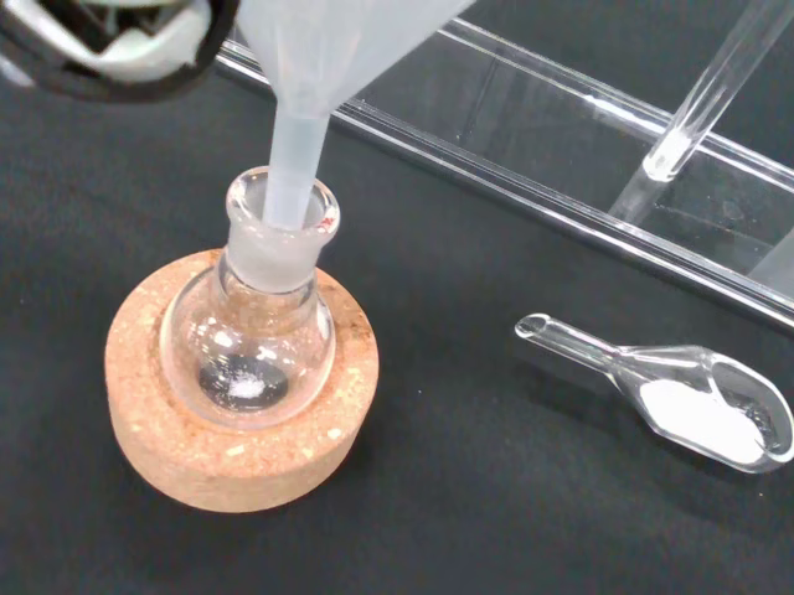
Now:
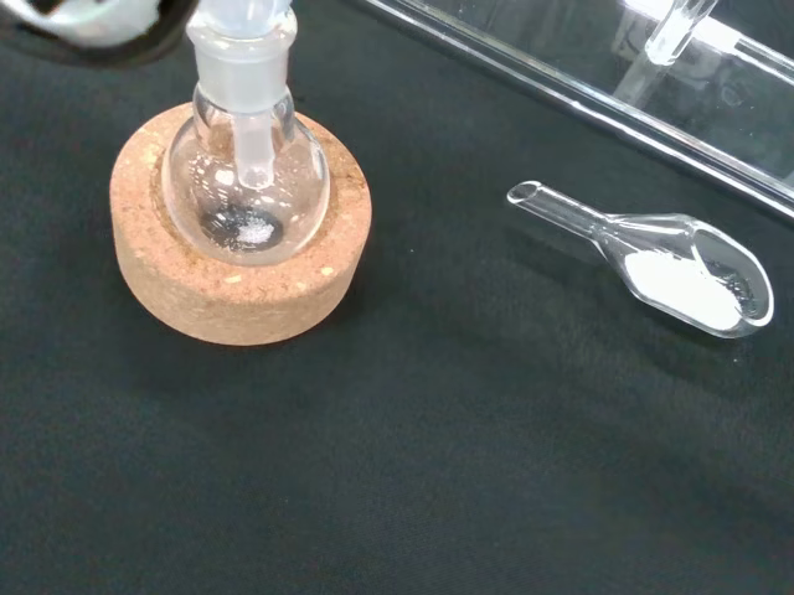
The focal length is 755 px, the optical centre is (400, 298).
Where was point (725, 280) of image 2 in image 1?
[744, 410]
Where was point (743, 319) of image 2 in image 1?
[766, 454]
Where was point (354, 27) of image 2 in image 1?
[351, 157]
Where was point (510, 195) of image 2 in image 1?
[518, 328]
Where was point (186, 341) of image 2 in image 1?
[185, 510]
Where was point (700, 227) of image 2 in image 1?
[717, 360]
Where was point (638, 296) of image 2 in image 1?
[657, 431]
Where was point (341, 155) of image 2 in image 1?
[345, 303]
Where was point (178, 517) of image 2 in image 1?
out of view
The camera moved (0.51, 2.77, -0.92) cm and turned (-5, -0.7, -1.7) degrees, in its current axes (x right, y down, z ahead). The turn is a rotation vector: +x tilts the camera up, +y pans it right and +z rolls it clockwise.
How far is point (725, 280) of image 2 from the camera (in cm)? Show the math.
In image 1: (744, 410)
Lens distortion: small
Corrected for the turn = (744, 410) rotated by (5, 0.7, 1.7) degrees = (749, 354)
Parallax in y = 354 - 280 = 74 px
Pixels from centre = 354 - 298 = 56 px
Depth = (focal length · move down - pixels from centre · move ahead) / parallax = (755 · 2.77 - 56 · (-0.92)) / 74 = (2091.35 - (-51.52)) / 74 = 2142.87 / 74 = 29.0 cm
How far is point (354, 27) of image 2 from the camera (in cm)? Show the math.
In image 1: (351, 157)
Lens distortion: small
Corrected for the turn = (351, 157) rotated by (5, 0.7, 1.7) degrees = (365, 86)
Parallax in y = 86 - 27 = 59 px
Pixels from centre = 86 - 298 = -212 px
Depth = (focal length · move down - pixels from centre · move ahead) / parallax = (755 · 2.77 - (-212) · (-0.92)) / 59 = (2091.35 - 195.04) / 59 = 1896.31 / 59 = 32.1 cm
